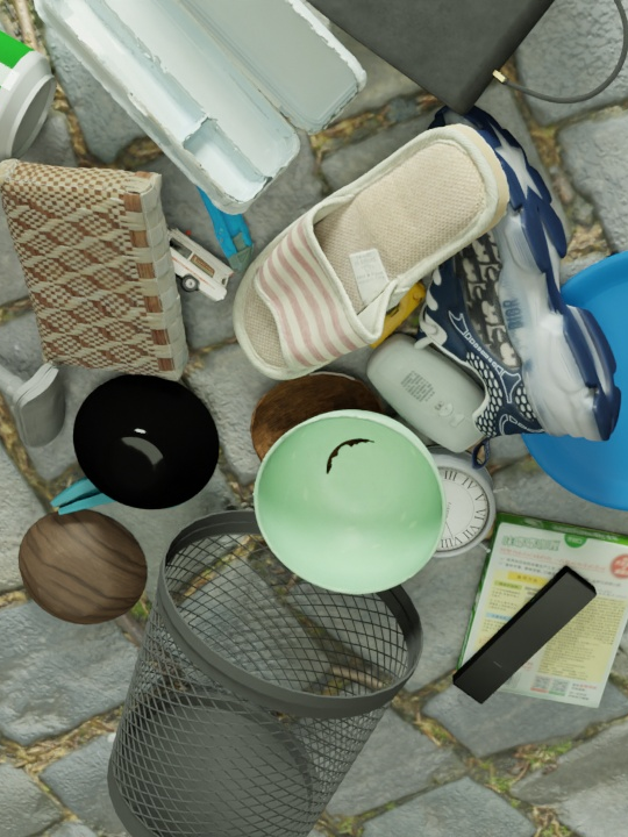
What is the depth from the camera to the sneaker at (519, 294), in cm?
79.8
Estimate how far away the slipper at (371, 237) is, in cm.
77.6
